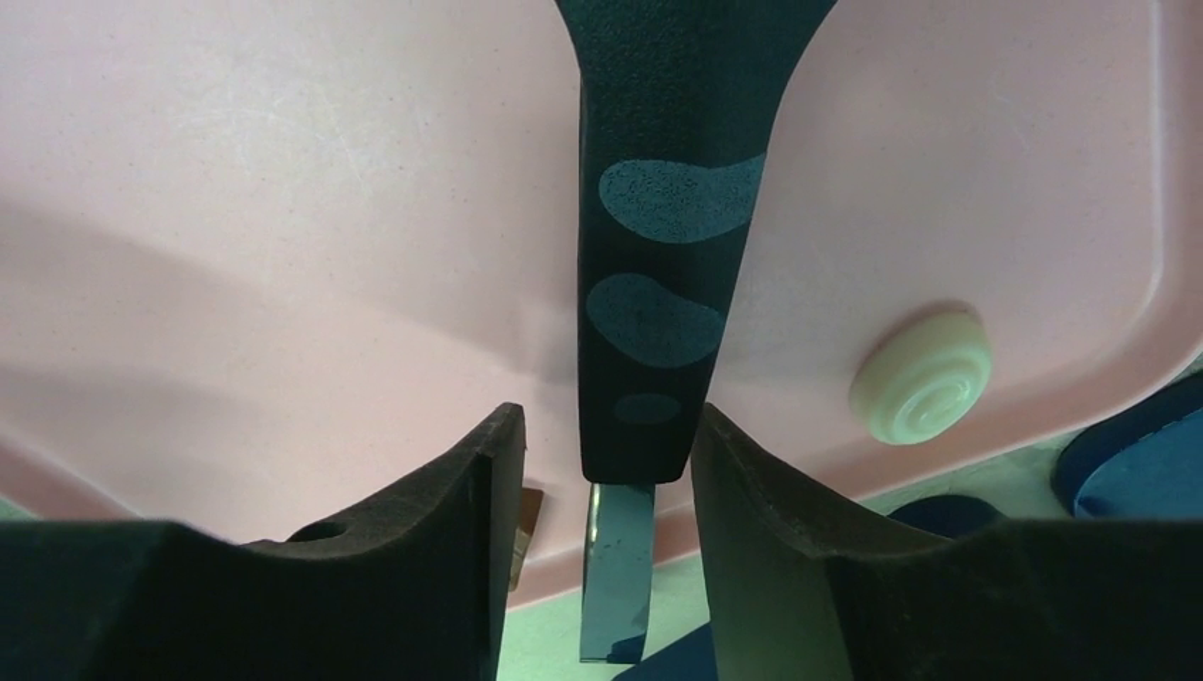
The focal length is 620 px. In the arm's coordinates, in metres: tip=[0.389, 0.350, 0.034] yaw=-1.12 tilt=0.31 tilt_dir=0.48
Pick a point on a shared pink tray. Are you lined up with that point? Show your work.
Shared pink tray: at (290, 163)
Spot straight below the gripper: (606, 413)
Gap right in the image ≈ -0.066 m
Gap up in the image ≈ 0.057 m
Image right, in the arm's axes = (cos(yaw), sin(yaw)) = (cos(-1.12), sin(-1.12)) = (0.436, -0.900)
Image up, in the arm's axes = (-sin(yaw), cos(yaw)) = (0.900, 0.436)
Move = gap right · image right + gap up · image up = -0.066 · (0.436, -0.900) + 0.057 · (0.900, 0.436) = (0.023, 0.084) m
Goal = tip + move = (0.389, 0.350) + (0.023, 0.084) = (0.412, 0.434) m
Length of the move = √(0.023² + 0.084²) = 0.087 m
Lined up (within 0.02 m)? 0.087 ≥ 0.02, so no
